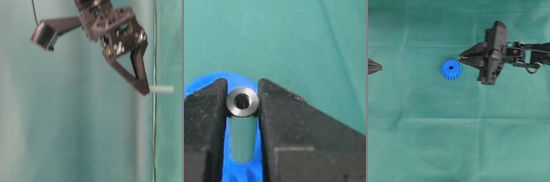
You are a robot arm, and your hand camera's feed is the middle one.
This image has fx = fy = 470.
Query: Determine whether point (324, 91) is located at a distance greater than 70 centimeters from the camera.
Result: Nope.
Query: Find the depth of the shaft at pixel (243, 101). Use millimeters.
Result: 144 millimeters.
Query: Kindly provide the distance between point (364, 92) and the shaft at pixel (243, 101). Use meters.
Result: 0.166 meters.
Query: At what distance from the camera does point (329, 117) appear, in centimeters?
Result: 11.5 centimeters.
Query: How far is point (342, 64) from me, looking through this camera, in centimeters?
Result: 30.6 centimeters.
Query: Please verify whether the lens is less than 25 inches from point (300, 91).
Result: Yep.
